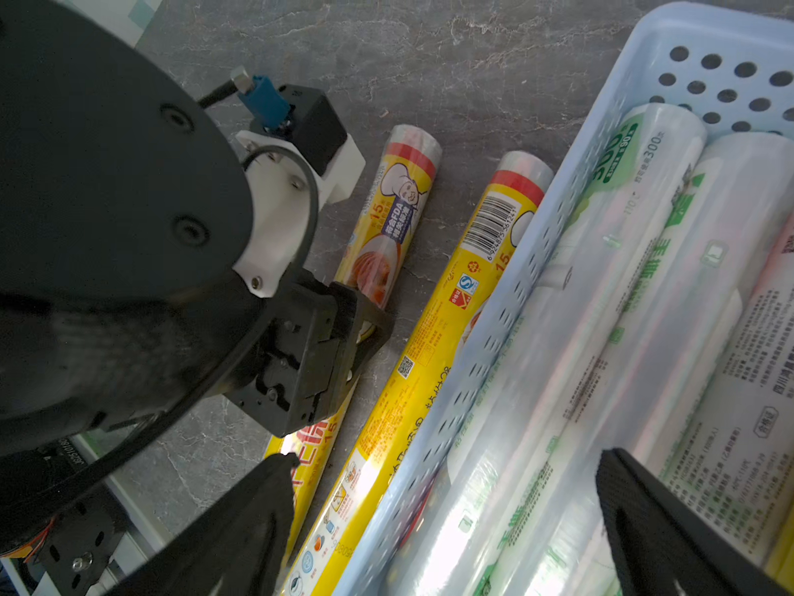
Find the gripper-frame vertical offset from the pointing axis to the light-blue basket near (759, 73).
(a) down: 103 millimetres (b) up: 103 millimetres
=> (b) up: 103 millimetres
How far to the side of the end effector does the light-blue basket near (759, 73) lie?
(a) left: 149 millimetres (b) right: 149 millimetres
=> (b) right: 149 millimetres
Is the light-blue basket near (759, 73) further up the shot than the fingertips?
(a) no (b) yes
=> (b) yes
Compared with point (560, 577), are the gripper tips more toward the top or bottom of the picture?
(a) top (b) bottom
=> (a) top
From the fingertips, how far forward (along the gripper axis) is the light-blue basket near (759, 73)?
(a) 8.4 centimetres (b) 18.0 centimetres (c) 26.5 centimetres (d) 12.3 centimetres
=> (d) 12.3 centimetres
